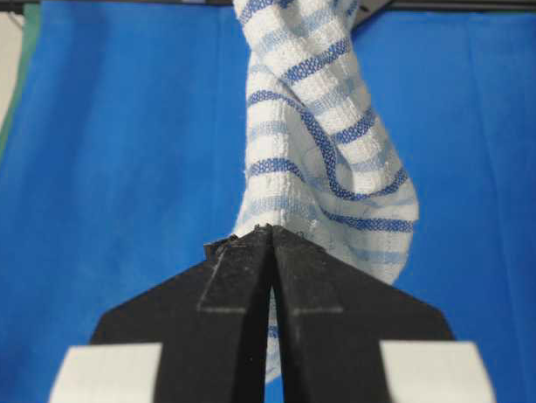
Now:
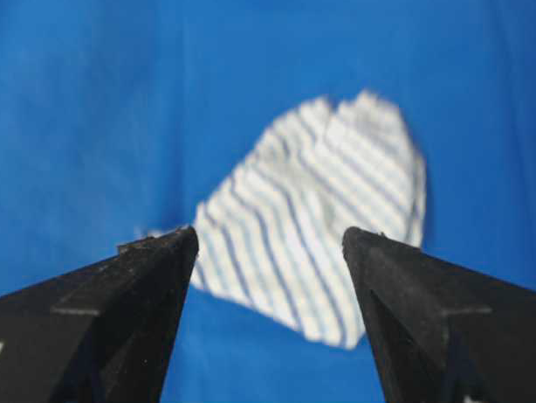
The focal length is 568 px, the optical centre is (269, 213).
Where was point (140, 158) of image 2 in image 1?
[161, 258]
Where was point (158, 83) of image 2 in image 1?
[180, 193]
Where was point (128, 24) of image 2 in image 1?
[157, 142]
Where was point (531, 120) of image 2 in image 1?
[503, 234]
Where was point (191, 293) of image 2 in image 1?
hidden
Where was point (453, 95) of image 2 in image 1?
[435, 211]
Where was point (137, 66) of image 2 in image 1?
[162, 178]
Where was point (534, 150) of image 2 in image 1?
[507, 261]
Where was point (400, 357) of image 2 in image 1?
on the gripper
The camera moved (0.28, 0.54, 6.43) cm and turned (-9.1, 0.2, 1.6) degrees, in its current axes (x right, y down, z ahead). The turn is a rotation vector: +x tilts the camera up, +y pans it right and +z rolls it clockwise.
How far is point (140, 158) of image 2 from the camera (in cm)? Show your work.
Match in image 1: (161, 258)
Lens distortion: small
With the camera's turn undone = (161, 258) rotated by (9.1, -0.2, -1.6) degrees = (159, 171)
Shift in x = 159 - 140 = 19 px
Pixels from centre = 159 - 269 = -110 px
Depth = (focal length * move right - pixels from centre * move ahead) / shift = (568 * 0.28 - (-110) * 6.43) / 19 = (159.04 - (-707.3)) / 19 = 866.34 / 19 = 45.6 cm
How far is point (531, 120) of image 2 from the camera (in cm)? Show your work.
Match in image 1: (503, 234)
Lens distortion: small
With the camera's turn undone = (503, 234) rotated by (9.1, -0.2, -1.6) degrees = (502, 137)
Shift in x = 502 - 531 = -29 px
Pixels from centre = 502 - 269 = 233 px
Depth = (focal length * move right - pixels from centre * move ahead) / shift = (568 * 0.28 - 233 * 6.43) / (-29) = (159.04 - 1498.19) / (-29) = -1339.15 / (-29) = 46.2 cm
